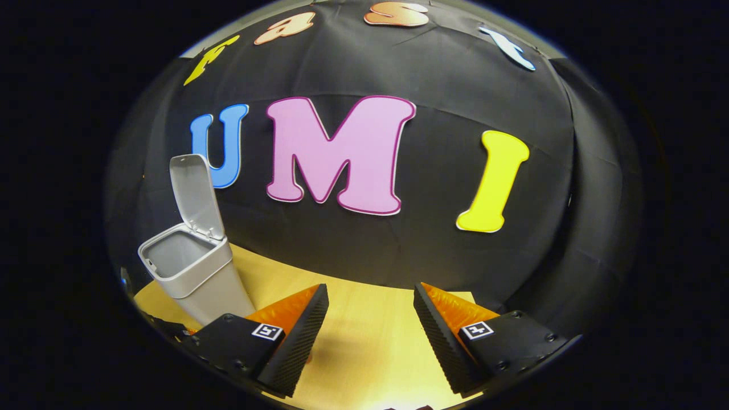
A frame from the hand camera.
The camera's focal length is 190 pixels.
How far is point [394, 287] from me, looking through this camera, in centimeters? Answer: 59.0 centimeters.
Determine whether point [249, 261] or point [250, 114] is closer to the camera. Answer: Point [250, 114].
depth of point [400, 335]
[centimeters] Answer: 38.7 centimeters.
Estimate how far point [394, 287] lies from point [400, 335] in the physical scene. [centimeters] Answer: 22.0 centimeters.
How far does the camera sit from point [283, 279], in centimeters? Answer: 55.8 centimeters.
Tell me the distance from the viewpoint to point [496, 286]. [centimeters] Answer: 51.2 centimeters.
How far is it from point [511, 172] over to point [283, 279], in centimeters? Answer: 80.2 centimeters.
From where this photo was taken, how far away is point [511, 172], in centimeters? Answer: 34.2 centimeters.
